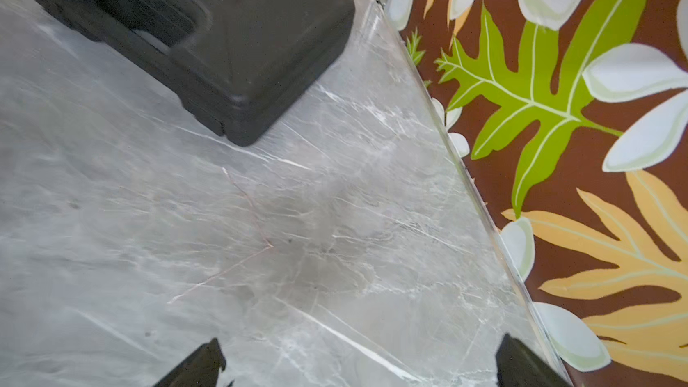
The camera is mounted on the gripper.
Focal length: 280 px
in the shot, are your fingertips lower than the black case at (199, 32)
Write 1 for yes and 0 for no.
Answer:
1
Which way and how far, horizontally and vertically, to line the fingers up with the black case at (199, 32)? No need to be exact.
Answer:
119 millimeters to the left, 101 millimeters up
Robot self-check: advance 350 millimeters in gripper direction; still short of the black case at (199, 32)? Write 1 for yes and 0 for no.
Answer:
0
